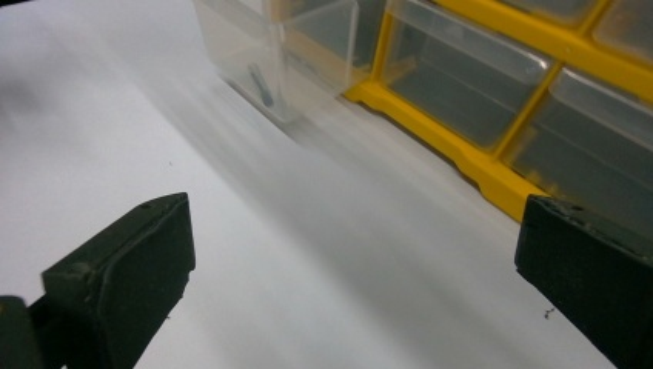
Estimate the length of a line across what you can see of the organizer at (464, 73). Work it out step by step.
Actual size ≈ 10.9 cm
Opposite edges: (393, 34), (521, 107)
Apparent size = √((521 - 393)² + (107 - 34)²) = 147 px
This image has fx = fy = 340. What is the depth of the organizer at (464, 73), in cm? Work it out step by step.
Depth = focal length × actual size / apparent size = 340 × 10.9 / 147 = 25.2 cm
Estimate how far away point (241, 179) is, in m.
0.251
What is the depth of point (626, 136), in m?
0.172
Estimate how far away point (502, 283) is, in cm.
21.2
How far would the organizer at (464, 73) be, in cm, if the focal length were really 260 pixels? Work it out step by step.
Depth = focal length × actual size / apparent size = 260 × 10.9 / 147 = 19.3 cm
